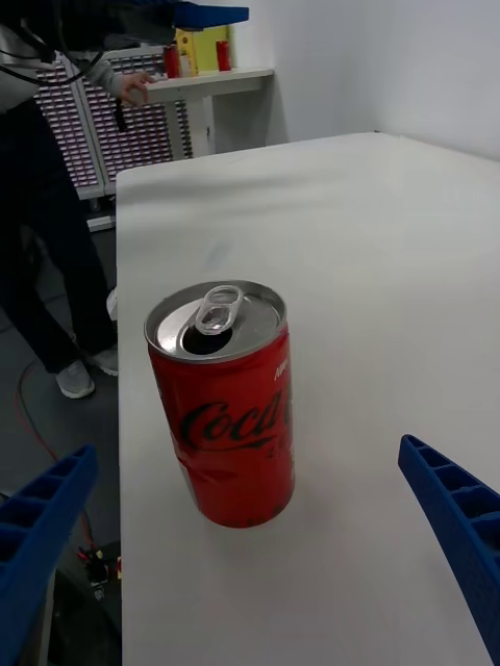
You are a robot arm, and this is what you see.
Operator: The small red aluminium can — depth?
Robot: around 14.0 centimetres
Operator: The small red aluminium can: how long?
Robot: around 11.0 centimetres
Operator: Would the small red aluminium can go between two walls 3 centimetres apart? Reply YES or NO.
Robot: NO
